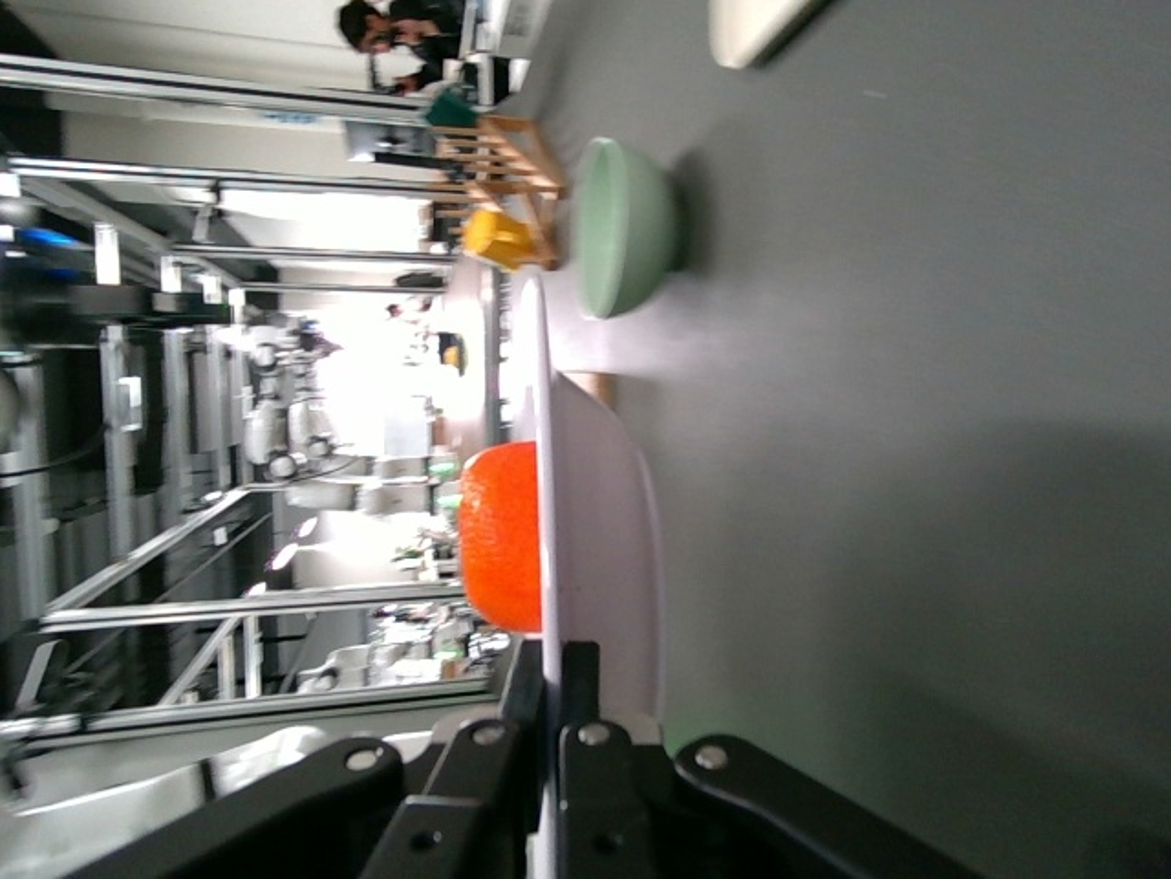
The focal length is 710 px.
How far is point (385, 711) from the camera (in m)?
1.395
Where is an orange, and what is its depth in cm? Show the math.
Position in the image: (498, 484)
Opposite edges: (496, 448), (502, 627)
Size in the image = √((502 - 496)² + (627 - 448)²) = 179 px
True size ≈ 5.8 cm
Depth = focal length × true size / size in the image = 710 × 5.8 / 179 = 23.0 cm
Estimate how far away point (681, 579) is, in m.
0.535
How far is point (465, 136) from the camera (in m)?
1.082
